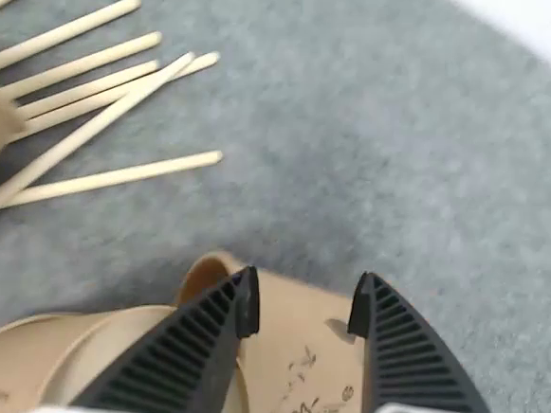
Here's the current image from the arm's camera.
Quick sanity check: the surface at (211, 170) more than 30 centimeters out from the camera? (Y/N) N
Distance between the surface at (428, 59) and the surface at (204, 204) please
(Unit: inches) around 7.3 inches
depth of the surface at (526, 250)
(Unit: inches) around 11.5 inches
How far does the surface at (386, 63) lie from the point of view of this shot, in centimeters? around 27.6 centimeters
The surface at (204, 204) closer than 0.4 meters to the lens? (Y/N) Y
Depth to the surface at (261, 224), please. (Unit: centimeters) around 22.6 centimeters
